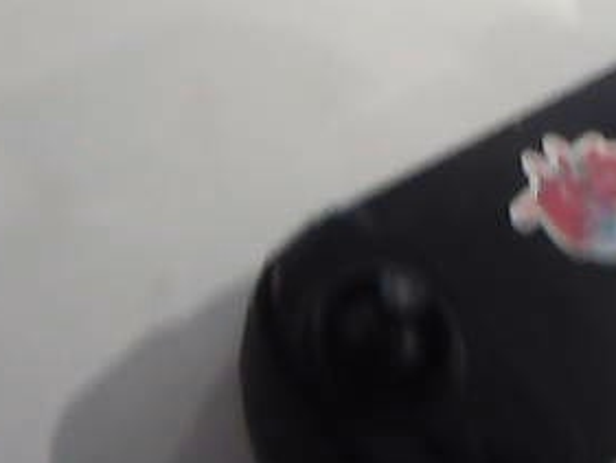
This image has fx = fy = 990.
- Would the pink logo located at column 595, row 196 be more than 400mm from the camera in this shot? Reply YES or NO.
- NO.
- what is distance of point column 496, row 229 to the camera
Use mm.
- Around 235mm.
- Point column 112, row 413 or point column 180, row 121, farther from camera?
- Point column 180, row 121.
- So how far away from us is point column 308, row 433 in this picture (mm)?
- Around 203mm.
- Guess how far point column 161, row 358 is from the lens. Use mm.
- Around 230mm.
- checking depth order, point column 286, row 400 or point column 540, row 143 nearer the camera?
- Point column 286, row 400.
